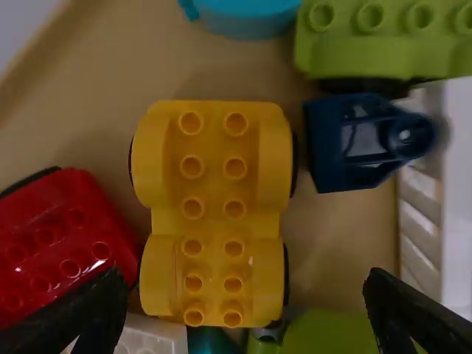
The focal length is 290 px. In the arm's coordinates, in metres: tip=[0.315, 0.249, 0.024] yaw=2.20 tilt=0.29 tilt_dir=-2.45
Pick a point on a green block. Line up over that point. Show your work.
Green block: pixel (383, 45)
Where the gripper would land: (244, 265)
Error right in the image ≈ 0.049 m
Error up in the image ≈ 0.079 m
Image right, in the arm's axes = (cos(yaw), sin(yaw)) = (cos(2.20), sin(2.20)) = (-0.589, 0.808)
Image up, in the arm's axes = (-sin(yaw), cos(yaw)) = (-0.808, -0.589)
Move = error right × image right + error up × image up = 0.049 × (-0.589, 0.808) + 0.079 × (-0.808, -0.589) = (-0.093, -0.007) m
Target = tip + move = (0.315, 0.249) + (-0.093, -0.007) = (0.222, 0.242) m
Length of the move = √((-0.093)² + (-0.007)²) = 0.093 m
Lined up already (within 0.02 m)? 0.093 ≥ 0.02, so no
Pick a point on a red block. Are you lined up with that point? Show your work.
Red block: pixel (63, 237)
Where the gripper would land: (244, 265)
Error right in the image ≈ -0.075 m
Error up in the image ≈ 0.008 m
Image right, in the arm's axes = (cos(yaw), sin(yaw)) = (cos(2.20), sin(2.20)) = (-0.589, 0.808)
Image up, in the arm's axes = (-sin(yaw), cos(yaw)) = (-0.808, -0.589)
Move = error right × image right + error up × image up = -0.075 × (-0.589, 0.808) + 0.008 × (-0.808, -0.589) = (0.038, -0.065) m
Target = tip + move = (0.315, 0.249) + (0.038, -0.065) = (0.353, 0.184) m
Length of the move = √(0.038² + (-0.065)²) = 0.075 m
Lined up (within 0.02 m)? 0.075 ≥ 0.02, so no
